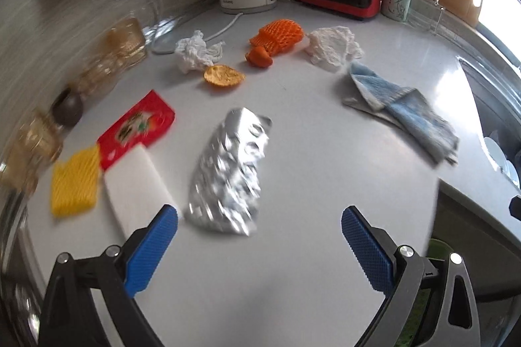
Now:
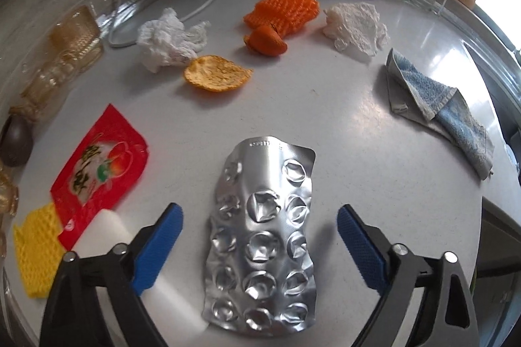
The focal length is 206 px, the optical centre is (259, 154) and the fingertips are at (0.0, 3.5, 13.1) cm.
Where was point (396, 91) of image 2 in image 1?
[351, 90]
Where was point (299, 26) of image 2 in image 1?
[286, 47]
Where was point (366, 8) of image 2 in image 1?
[341, 30]
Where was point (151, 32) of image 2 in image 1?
[184, 46]
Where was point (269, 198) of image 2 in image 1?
[235, 138]
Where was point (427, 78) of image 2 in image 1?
[382, 80]
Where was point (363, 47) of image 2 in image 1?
[332, 61]
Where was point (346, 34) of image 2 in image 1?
[320, 51]
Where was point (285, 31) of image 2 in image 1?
[275, 50]
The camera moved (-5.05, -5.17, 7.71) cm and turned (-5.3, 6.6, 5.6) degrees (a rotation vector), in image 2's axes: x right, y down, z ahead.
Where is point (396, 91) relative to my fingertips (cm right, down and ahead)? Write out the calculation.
Match in image 1: (351, 90)
Lens distortion: too large to triangulate
Depth by eye ≈ 15.6 cm
Right of the camera ≈ 12.9 cm
Down from the camera ≈ -5.9 cm
From the fingertips = (right, down, depth) − fingertips = (12.9, -5.9, 15.6) − (0.0, 3.5, 13.1) = (12.9, -9.4, 2.5) cm
Is that point where the fingertips would close? no
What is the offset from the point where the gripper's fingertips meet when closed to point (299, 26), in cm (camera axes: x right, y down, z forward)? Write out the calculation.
Match in image 1: (286, 47)
Lens distortion: too large to triangulate
Depth by eye ≈ 18.8 cm
Right of the camera ≈ 4.3 cm
Down from the camera ≈ -13.8 cm
From the fingertips = (right, down, depth) − fingertips = (4.3, -13.8, 18.8) − (0.0, 3.5, 13.1) = (4.3, -17.3, 5.7) cm
Is that point where the fingertips would close? no
